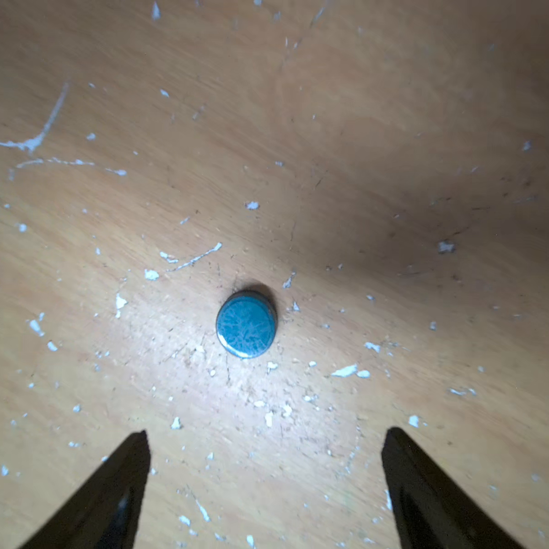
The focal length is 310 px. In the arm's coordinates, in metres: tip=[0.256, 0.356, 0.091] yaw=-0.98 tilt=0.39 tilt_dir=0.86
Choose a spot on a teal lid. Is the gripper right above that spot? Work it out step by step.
Teal lid: pixel (246, 325)
Where the gripper would land: (275, 354)
Offset right in the picture: about -0.015 m
Offset up in the picture: about 0.019 m
Picture right, in the arm's axes = (cos(yaw), sin(yaw)) = (cos(-0.98), sin(-0.98)) = (0.557, -0.830)
Picture up, in the arm's axes = (-sin(yaw), cos(yaw)) = (0.830, 0.557)
Move = offset right * picture right + offset up * picture up = -0.015 * (0.557, -0.830) + 0.019 * (0.830, 0.557) = (0.007, 0.023) m
New position = tip + move = (0.256, 0.356) + (0.007, 0.023) = (0.263, 0.379) m
Length of the move = sqrt(0.007^2 + 0.023^2) = 0.024 m
Lined up (within 0.02 m)? 0.024 >= 0.02, so no
